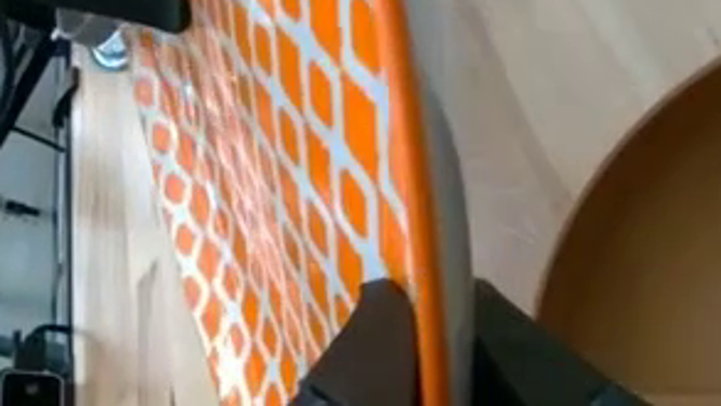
What depth does the camera see the spot at pixel (151, 338) at? Reply in plain English.
From the viewpoint of this photo, the spot at pixel (151, 338) is 19.7 inches away.

Please compare the spot at pixel (220, 205) and the spot at pixel (279, 203) and say which is nearer to the camera. Reply in plain English.
Looking at the spot at pixel (220, 205) and the spot at pixel (279, 203), the camera sits closer to the spot at pixel (279, 203).

Say which is more distant from the camera: the spot at pixel (508, 274) or the spot at pixel (412, 67). Reply in plain English.
In this photo, of the spot at pixel (508, 274) and the spot at pixel (412, 67), the more distant one is the spot at pixel (508, 274).

